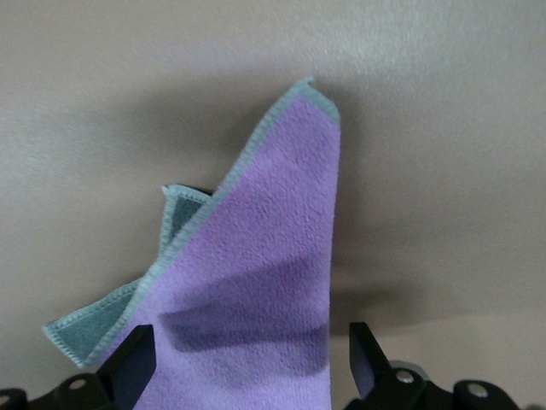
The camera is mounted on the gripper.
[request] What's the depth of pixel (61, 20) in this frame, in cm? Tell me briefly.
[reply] The camera is separated from pixel (61, 20) by 13.0 cm.
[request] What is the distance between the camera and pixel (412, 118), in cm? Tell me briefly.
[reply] Pixel (412, 118) sits 12.9 cm from the camera.
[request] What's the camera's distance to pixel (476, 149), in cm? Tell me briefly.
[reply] Along the camera's viewing axis, pixel (476, 149) is 13.1 cm out.
